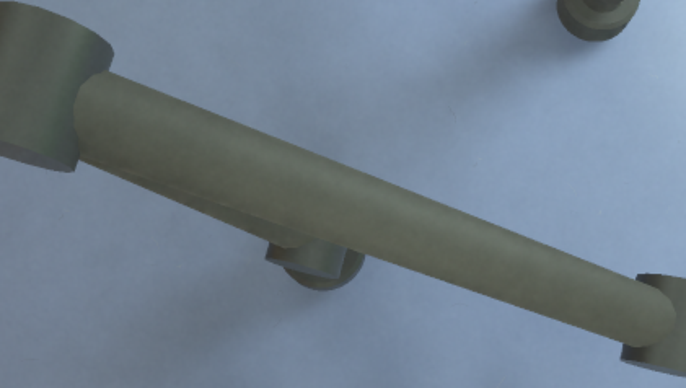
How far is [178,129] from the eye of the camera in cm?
38.4

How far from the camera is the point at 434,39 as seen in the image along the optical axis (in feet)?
2.393

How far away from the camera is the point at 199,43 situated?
0.743m

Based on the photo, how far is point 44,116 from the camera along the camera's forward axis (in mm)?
355

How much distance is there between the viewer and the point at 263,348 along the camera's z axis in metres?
0.675

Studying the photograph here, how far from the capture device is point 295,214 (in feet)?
1.359
